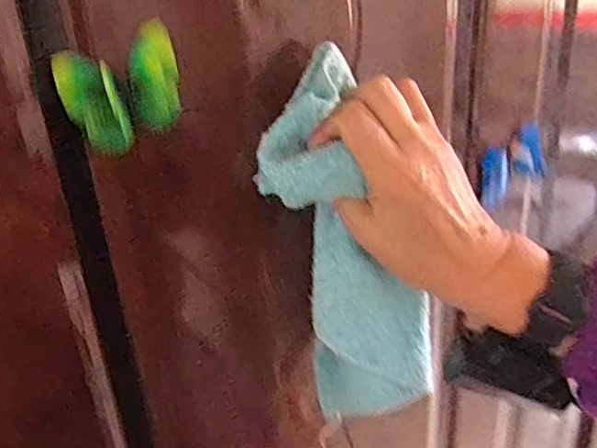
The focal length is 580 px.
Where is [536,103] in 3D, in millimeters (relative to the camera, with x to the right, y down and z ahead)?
(196, -99, 482)

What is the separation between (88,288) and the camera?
12.14 inches

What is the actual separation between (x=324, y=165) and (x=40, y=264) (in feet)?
0.522

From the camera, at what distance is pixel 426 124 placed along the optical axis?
33.8 cm

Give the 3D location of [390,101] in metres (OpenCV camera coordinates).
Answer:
(0.051, -0.068, 0.324)

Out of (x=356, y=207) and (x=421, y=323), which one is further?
(x=421, y=323)

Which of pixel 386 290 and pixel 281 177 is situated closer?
pixel 281 177

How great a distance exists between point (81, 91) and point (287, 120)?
10.9 cm

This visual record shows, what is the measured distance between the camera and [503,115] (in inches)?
18.47

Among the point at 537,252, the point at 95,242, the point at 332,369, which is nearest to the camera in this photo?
the point at 95,242

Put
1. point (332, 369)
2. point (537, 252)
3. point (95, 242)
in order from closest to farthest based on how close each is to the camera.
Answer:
point (95, 242) < point (537, 252) < point (332, 369)

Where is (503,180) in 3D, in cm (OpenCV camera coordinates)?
(16.8, -3.6, 47.9)

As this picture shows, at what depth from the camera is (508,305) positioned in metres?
0.326

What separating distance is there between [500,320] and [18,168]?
10.45 inches

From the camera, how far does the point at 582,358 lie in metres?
0.320

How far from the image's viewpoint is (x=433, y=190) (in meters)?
0.318

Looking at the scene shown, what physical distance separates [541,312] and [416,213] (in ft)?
0.286

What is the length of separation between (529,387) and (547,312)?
0.050 meters

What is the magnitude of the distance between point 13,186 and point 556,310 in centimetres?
28.8

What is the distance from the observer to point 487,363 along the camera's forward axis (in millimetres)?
343

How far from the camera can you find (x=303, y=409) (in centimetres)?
43.7

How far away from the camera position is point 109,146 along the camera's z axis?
28.0 cm
